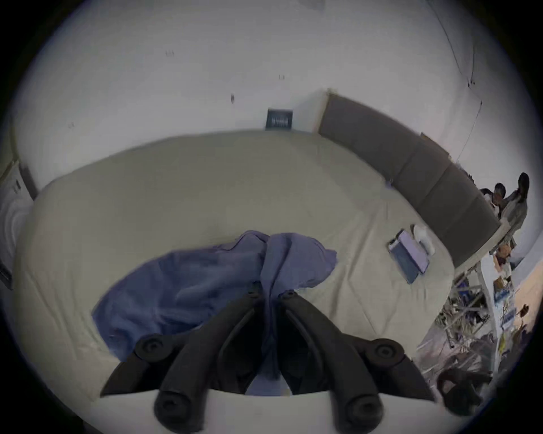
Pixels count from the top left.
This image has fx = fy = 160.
The distance from the camera to the point at (320,110) is eighty-five centimetres.
Along the camera's viewing axis, the point at (184,243) is twenty-eight centimetres out.
The camera sees the point at (159,238) at a depth of twenty-eight centimetres.
The camera sees the point at (384,316) at a depth of twenty-five centimetres.
